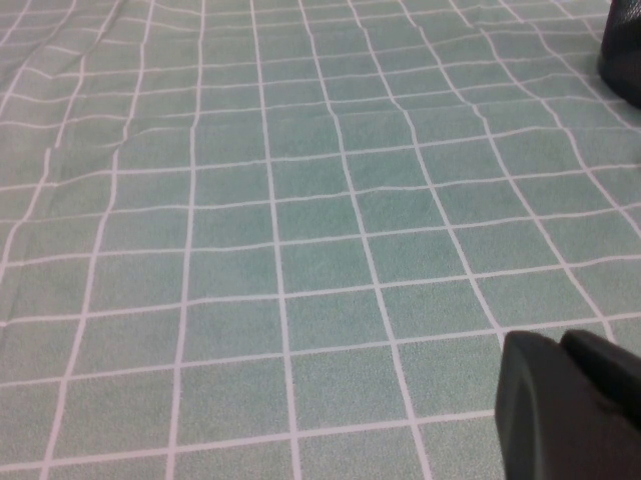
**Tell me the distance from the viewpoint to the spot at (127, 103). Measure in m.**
0.457 m.

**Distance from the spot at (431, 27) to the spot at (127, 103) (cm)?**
27.2 cm.

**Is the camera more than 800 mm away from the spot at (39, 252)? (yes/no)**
No.

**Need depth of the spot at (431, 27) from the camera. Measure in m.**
0.540 m.

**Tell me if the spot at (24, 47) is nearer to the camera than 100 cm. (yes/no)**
Yes.

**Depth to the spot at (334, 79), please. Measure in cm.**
47.6 cm.

